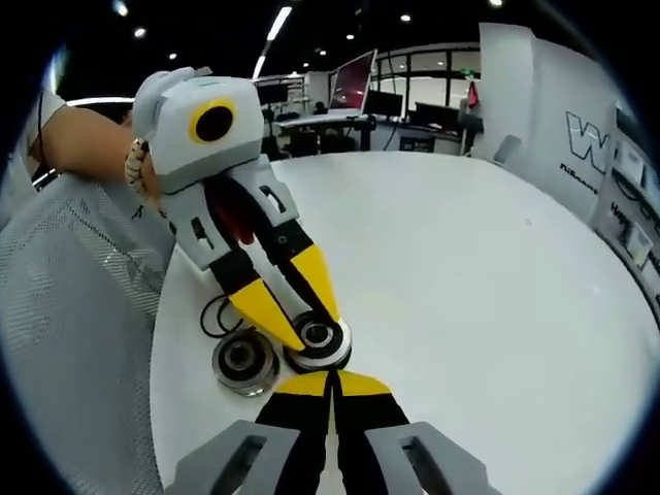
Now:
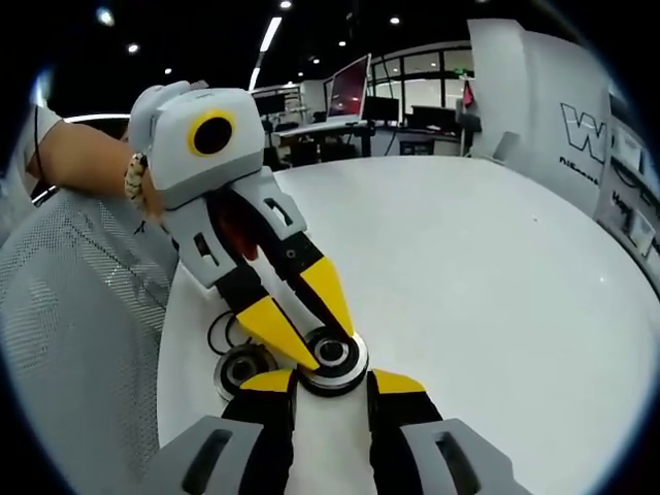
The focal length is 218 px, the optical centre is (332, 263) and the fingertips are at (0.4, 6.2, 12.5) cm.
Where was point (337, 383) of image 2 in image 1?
[321, 364]
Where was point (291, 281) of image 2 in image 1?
[281, 265]
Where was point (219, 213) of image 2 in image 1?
[215, 199]
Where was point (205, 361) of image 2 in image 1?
[199, 344]
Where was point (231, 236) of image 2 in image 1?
[226, 221]
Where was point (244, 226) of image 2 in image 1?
[240, 212]
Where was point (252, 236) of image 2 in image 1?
[246, 222]
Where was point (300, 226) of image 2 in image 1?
[293, 214]
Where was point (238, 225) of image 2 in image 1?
[234, 210]
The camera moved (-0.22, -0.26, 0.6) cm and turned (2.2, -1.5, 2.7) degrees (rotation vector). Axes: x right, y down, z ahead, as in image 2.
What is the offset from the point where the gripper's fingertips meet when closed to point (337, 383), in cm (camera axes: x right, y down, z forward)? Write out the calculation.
In image 1: (321, 364)
Lens distortion: too large to triangulate
Depth ≈ 10.5 cm
Right of the camera ≈ 0.3 cm
Down from the camera ≈ 6.5 cm
Offset = (right, down, depth) - fingertips = (0.3, 6.5, 10.5) - (0.4, 6.2, 12.5) = (-0.1, 0.3, -2.0) cm
Between the fingers? yes
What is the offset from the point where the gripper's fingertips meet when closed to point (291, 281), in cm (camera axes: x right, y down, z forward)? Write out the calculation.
In image 1: (281, 265)
Lens distortion: small
Corrected for the turn = (281, 265) rotated by (-2.2, 1.5, -2.7) degrees = (287, 276)
Parallax in y = 276 - 281 = -5 px, too small to triangulate
Depth ≈ 13.1 cm
Right of the camera = (x - centre x) · depth / focal length = (291 - 332) · 13.1 / 218 = -2.5 cm
Down from the camera = (y - centre y) · depth / focal length = (281 - 263) · 13.1 / 218 = 1.1 cm
Offset = (right, down, depth) - fingertips = (-2.5, 1.1, 13.1) - (0.4, 6.2, 12.5) = (-2.9, -5.1, 0.6) cm
Between the fingers? no
